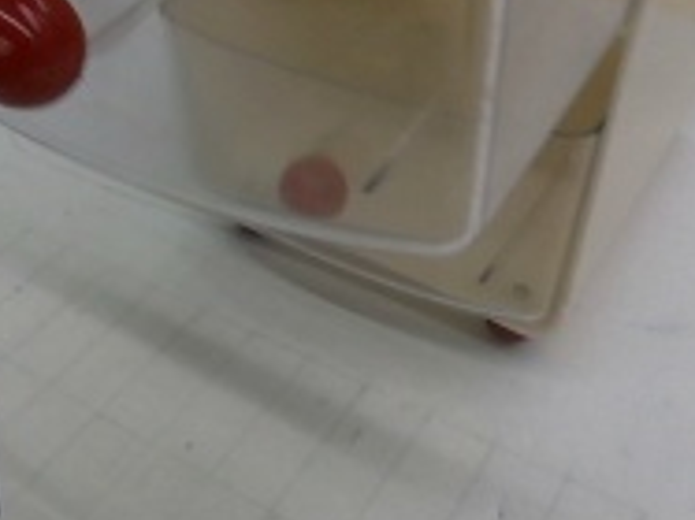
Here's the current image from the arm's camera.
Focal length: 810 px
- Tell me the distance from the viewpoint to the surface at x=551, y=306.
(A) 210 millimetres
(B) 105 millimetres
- (A)
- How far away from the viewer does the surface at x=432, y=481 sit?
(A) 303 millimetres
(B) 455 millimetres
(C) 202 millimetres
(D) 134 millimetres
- (C)
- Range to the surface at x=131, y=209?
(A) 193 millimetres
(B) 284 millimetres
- (B)
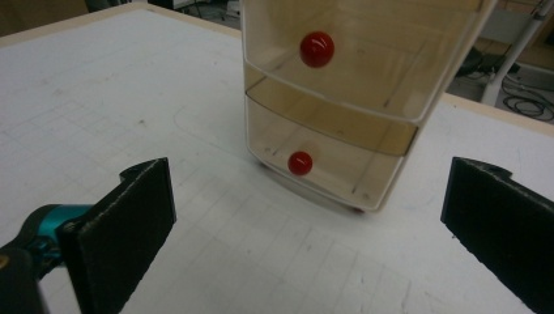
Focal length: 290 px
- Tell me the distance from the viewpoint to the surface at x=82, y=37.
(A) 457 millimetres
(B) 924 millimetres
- (A)
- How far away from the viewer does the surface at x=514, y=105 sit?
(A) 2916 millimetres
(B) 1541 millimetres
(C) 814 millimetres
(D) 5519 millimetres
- (B)
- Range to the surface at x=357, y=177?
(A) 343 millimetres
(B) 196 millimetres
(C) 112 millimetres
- (B)
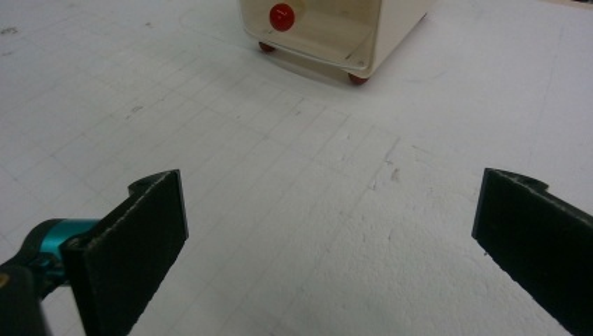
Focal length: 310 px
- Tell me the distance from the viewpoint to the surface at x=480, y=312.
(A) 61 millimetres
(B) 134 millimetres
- (B)
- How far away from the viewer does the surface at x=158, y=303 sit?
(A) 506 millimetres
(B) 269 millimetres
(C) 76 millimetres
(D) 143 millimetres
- (D)
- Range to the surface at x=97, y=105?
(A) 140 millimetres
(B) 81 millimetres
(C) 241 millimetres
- (C)
